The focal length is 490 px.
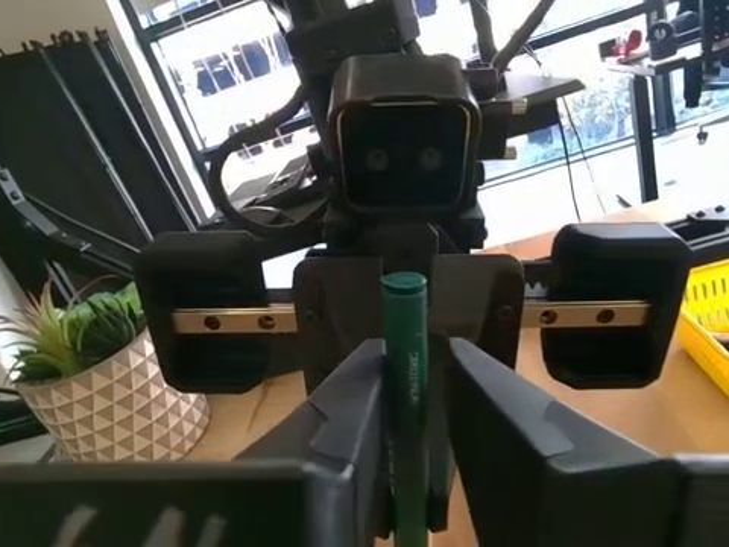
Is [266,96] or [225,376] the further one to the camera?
[266,96]

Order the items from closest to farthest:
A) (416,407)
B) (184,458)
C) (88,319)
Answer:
(416,407), (88,319), (184,458)

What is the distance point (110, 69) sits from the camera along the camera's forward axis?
9.230 ft

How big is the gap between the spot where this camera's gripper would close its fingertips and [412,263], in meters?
0.063

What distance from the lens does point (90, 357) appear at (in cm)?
42.8

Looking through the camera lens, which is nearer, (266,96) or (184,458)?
(184,458)

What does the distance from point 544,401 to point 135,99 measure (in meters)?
3.368

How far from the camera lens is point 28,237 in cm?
49.4

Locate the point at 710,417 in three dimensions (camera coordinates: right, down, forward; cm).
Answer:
(23.2, 9.6, 32.3)

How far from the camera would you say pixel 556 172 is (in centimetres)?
328.8

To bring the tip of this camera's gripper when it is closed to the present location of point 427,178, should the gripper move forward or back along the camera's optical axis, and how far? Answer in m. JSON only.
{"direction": "forward", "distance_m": 0.063}

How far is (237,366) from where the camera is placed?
0.618 ft

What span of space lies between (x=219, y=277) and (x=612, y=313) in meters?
0.142

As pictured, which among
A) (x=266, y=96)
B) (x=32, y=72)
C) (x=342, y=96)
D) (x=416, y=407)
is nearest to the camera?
(x=416, y=407)

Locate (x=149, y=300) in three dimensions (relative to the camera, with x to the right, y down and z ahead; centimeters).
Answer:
(-7.5, 0.9, 17.4)

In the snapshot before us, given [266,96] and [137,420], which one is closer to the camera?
[137,420]

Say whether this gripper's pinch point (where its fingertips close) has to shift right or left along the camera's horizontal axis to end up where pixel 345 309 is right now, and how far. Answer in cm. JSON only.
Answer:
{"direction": "left", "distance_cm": 1.9}

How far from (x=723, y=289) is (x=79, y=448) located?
21.85 inches

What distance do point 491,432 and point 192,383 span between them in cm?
14.2

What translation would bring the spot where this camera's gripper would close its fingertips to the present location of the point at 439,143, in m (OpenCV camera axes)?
(0.013, -0.062, 0.057)

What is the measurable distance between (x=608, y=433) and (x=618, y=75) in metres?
2.455

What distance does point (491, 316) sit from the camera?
15.3cm

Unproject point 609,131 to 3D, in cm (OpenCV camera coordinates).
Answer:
(158.9, -92.0, 314.0)

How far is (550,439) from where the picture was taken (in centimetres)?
6.2

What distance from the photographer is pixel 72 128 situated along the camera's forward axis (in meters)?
2.754

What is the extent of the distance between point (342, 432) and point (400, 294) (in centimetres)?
3.4

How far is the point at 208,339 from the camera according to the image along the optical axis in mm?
188
